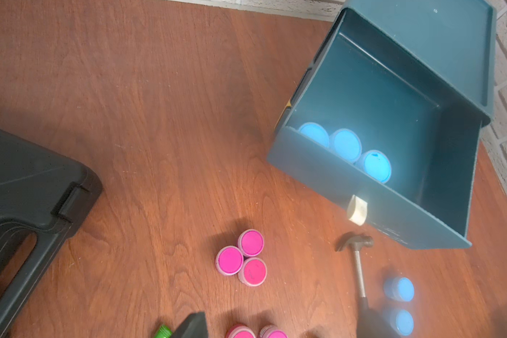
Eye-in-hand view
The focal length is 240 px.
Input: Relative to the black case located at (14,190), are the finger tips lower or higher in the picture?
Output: lower
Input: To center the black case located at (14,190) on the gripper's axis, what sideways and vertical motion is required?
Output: 255 mm to the left; 25 mm down
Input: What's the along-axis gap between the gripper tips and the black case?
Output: approximately 140 mm
